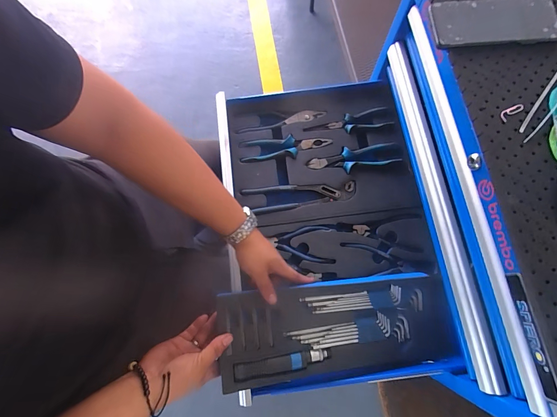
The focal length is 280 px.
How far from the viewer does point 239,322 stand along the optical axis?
1.495 feet

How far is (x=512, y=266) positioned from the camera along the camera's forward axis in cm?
33.0

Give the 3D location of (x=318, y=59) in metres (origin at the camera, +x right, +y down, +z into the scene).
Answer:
(0.235, -0.877, 1.654)

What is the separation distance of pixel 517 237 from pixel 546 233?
3.1 centimetres

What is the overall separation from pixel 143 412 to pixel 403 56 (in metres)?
0.728

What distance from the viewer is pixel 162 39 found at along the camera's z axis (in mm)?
1659

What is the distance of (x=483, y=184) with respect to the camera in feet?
1.167

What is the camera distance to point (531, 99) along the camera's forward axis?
1.168 feet

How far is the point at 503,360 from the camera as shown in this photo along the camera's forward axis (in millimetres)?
400

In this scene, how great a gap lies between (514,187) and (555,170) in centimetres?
5.5

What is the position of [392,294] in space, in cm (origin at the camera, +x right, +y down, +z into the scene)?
(20.3, 15.4, 50.0)

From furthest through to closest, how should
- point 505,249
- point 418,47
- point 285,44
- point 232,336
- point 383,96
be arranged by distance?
point 285,44 → point 383,96 → point 418,47 → point 232,336 → point 505,249

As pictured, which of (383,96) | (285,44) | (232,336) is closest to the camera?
(232,336)

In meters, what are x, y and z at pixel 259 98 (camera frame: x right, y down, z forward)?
(-0.044, -0.253, 0.647)

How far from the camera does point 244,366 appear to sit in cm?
44.4

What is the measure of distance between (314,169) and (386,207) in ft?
0.548

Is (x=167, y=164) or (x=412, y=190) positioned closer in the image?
(x=167, y=164)

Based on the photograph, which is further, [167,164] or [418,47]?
[418,47]

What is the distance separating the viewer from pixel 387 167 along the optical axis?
23.14 inches

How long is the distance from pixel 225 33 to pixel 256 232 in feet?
5.446

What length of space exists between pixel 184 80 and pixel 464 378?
5.723 ft

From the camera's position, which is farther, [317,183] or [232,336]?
[317,183]

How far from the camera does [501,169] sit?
13.16 inches
